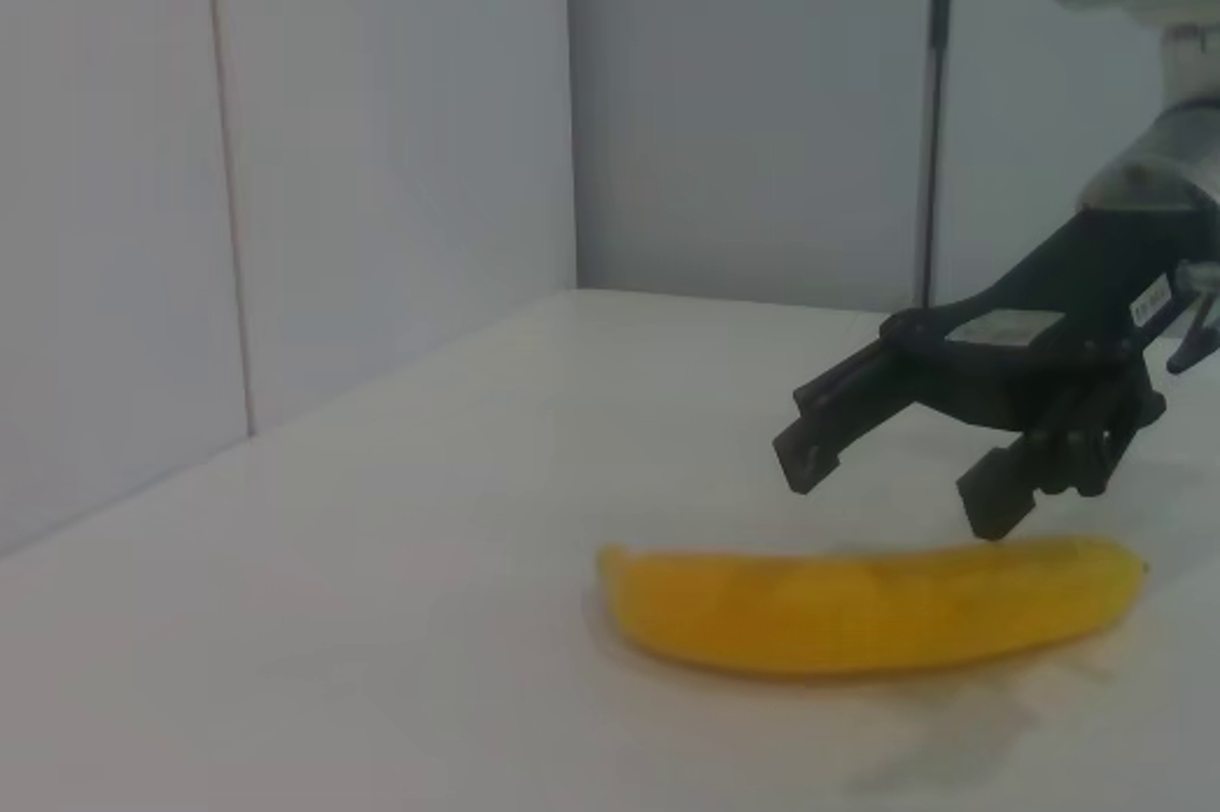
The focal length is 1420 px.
Along whichever side is longest, how long is the banana? -> I make the banana about 7.0 inches.
For my lab report, what is the width of the banana? -> 1.6 inches, roughly.
What's the distance from my viewpoint to the banana? -> The depth is 18.4 inches.
